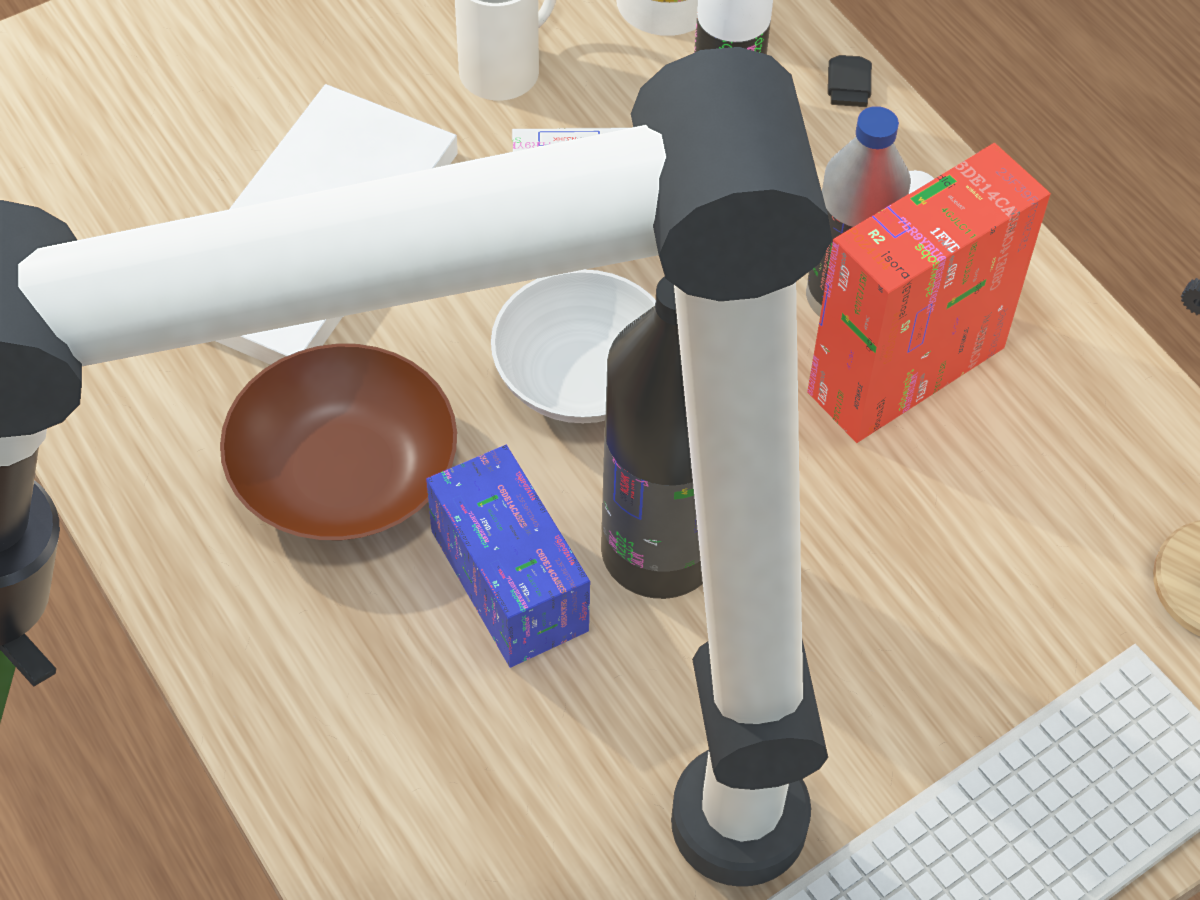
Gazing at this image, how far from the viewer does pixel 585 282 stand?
1.670 meters

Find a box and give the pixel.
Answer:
[509,555]

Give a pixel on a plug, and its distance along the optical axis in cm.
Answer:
[849,80], 182.4 cm

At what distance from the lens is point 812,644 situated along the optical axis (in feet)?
5.039

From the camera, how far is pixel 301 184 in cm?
173.4

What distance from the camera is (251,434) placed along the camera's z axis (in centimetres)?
160.3

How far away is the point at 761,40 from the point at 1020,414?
368mm

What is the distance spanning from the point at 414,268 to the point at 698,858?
2.150 ft

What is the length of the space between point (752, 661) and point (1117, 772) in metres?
0.397

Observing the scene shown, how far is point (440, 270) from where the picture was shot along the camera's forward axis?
88.1cm

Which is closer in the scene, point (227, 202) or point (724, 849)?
point (724, 849)

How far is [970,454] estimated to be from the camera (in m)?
1.629

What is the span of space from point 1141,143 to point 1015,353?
1440 mm

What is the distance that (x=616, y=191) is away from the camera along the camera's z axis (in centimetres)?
86.1

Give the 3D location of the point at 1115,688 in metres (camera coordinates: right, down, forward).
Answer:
(0.364, 0.169, 1.501)

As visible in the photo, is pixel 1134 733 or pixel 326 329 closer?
pixel 1134 733

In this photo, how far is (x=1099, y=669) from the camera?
1514mm

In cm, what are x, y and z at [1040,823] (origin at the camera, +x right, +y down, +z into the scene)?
(30.0, 25.5, 144.7)
